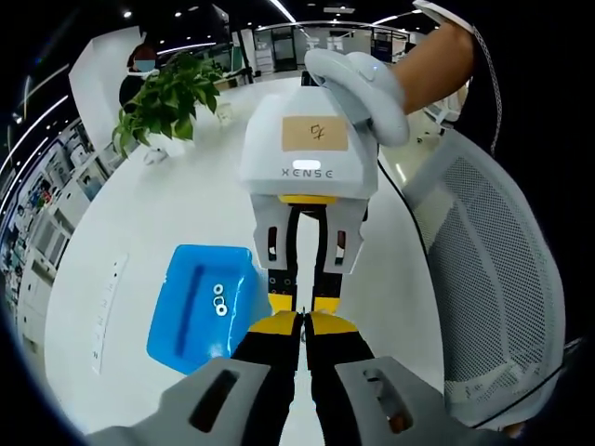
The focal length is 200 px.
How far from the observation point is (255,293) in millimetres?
245

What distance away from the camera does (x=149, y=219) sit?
0.364 metres

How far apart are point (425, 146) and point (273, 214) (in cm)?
237.4

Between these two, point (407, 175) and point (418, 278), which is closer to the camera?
point (418, 278)

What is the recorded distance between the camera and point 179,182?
439 mm

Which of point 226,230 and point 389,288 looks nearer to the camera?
point 389,288

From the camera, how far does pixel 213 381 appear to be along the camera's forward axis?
0.138ft

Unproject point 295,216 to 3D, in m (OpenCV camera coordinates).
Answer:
(-0.005, -0.005, 0.148)

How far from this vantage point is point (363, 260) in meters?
0.265

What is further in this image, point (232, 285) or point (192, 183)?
point (192, 183)

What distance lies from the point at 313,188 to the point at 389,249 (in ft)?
0.787

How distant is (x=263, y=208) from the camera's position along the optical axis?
14.2 centimetres

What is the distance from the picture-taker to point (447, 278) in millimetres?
238

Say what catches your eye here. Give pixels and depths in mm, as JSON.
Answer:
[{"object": "container", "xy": [201, 311], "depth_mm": 229}]

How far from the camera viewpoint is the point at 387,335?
0.195 meters

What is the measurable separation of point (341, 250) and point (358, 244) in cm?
1.3

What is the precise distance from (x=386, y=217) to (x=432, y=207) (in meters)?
0.099

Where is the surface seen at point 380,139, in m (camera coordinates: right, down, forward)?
(0.038, -0.040, 0.083)
